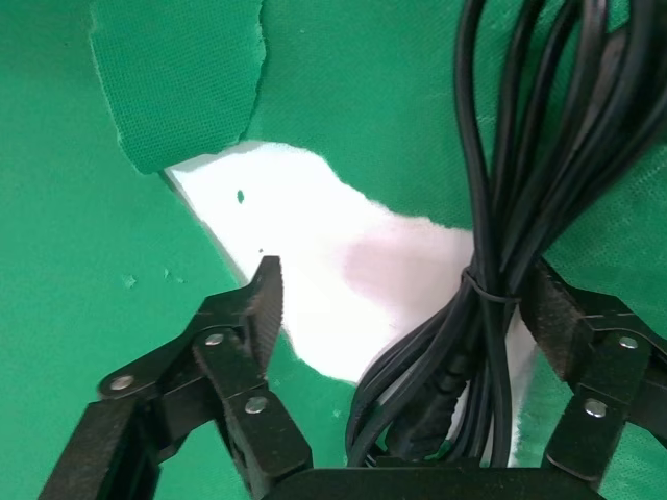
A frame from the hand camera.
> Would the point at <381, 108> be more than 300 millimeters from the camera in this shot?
No.
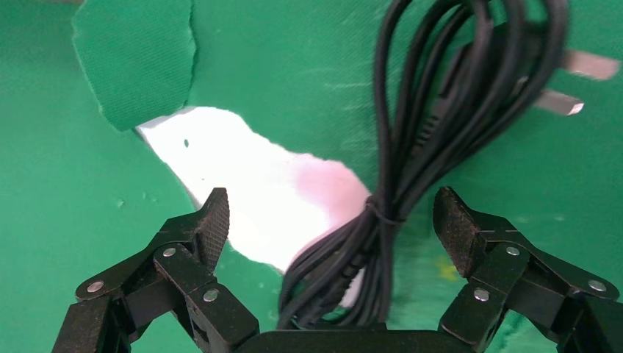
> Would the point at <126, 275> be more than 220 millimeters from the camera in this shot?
No.
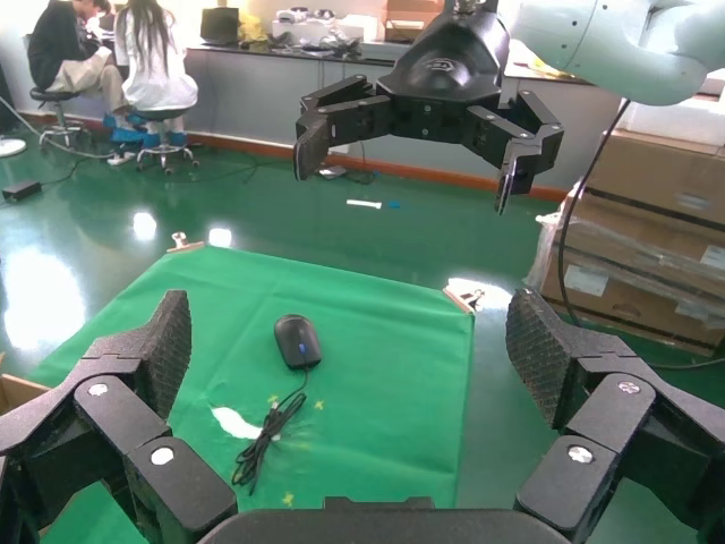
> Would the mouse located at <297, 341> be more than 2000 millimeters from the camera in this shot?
No.
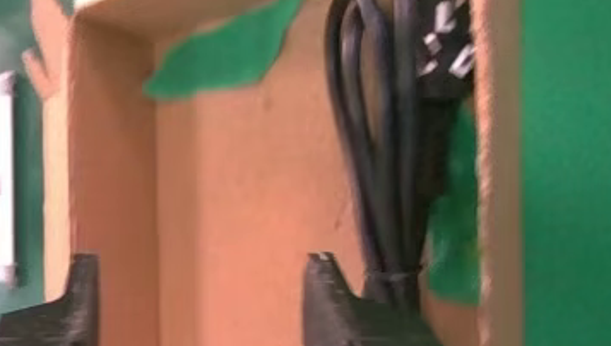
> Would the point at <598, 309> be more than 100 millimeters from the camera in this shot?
Yes.
